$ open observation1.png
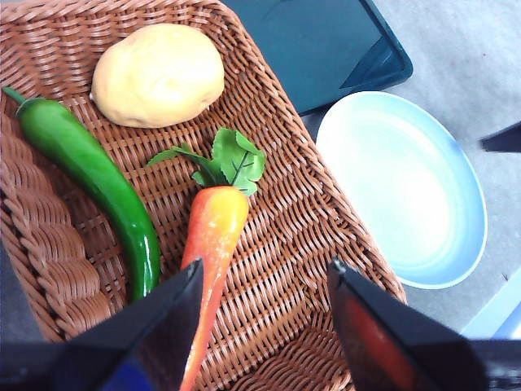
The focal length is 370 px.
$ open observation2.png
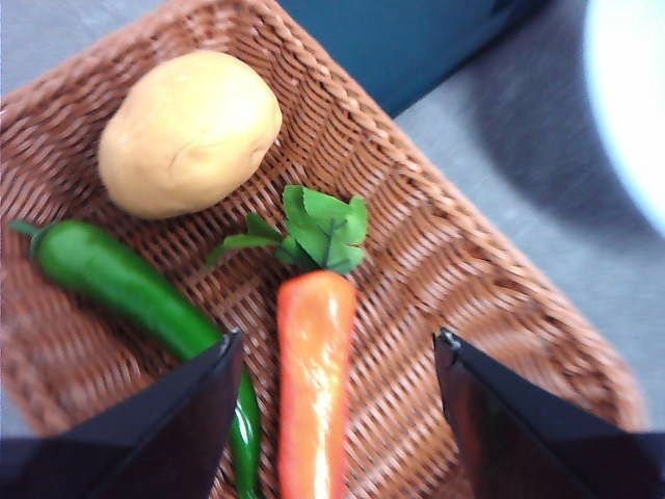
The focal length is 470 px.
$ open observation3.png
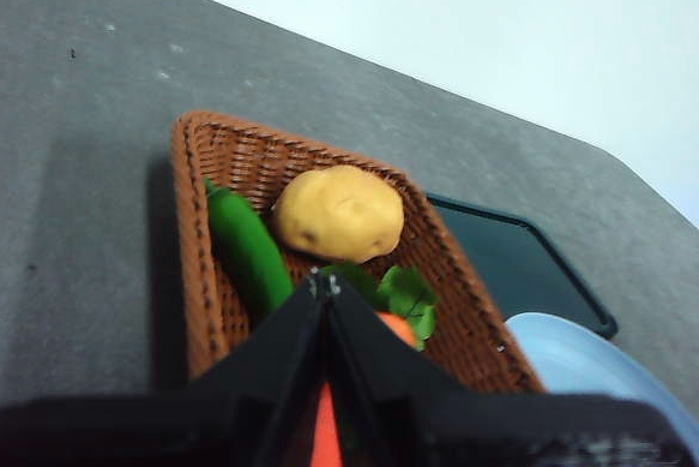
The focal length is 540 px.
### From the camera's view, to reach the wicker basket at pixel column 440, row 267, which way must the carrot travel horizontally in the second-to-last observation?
right

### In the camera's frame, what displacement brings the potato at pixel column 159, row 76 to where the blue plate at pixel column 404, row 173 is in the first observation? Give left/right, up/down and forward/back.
21.0 cm to the right, 5.1 cm down, 15.3 cm forward

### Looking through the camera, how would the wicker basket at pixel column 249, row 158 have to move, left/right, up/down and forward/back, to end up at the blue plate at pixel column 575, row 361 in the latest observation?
25.1 cm to the right, 16.1 cm down, 6.6 cm forward

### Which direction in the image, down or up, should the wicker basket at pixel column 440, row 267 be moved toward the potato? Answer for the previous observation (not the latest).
up

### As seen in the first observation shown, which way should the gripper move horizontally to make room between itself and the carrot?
right

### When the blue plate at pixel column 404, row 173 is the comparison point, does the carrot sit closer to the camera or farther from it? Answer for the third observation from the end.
closer

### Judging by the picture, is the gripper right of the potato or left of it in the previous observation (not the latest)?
right

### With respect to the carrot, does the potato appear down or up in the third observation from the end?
up

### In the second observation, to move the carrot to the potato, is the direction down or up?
up

